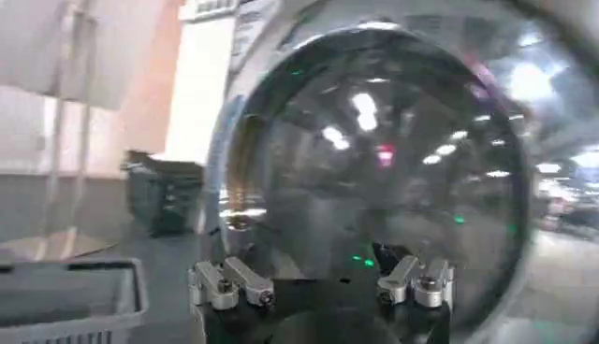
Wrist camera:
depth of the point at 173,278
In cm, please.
Approx. 120.3 centimeters.
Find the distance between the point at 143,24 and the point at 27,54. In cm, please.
Approx. 49.0 centimeters.
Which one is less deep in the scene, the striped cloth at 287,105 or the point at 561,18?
Can't see any striped cloth.
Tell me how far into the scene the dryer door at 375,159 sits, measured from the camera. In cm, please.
Approx. 48.0 centimeters.
